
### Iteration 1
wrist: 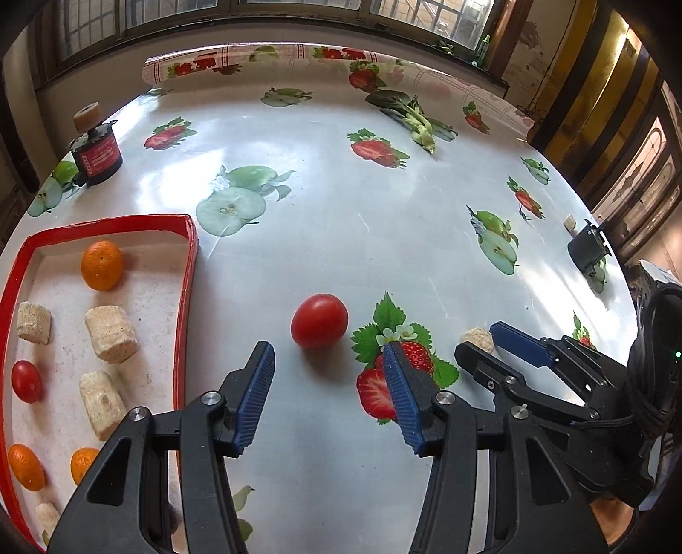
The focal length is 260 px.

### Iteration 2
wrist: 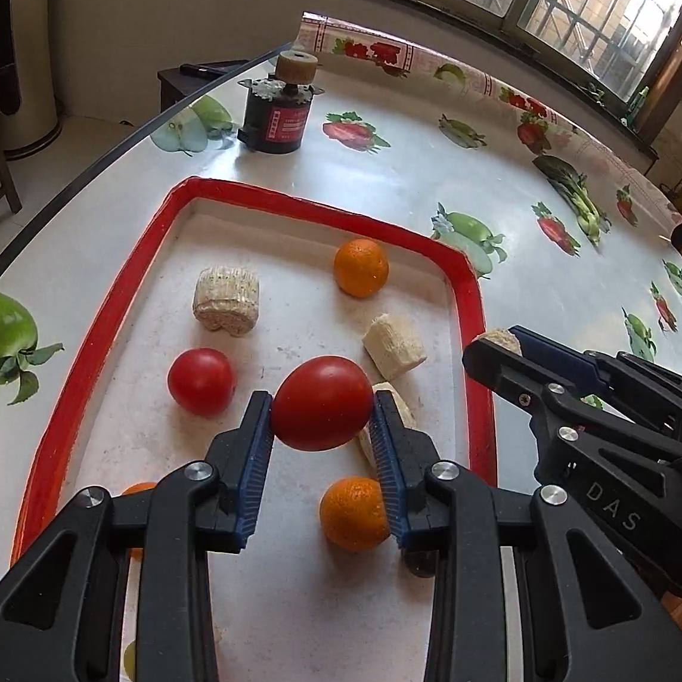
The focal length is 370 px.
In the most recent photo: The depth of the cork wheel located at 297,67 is 9.9 in.
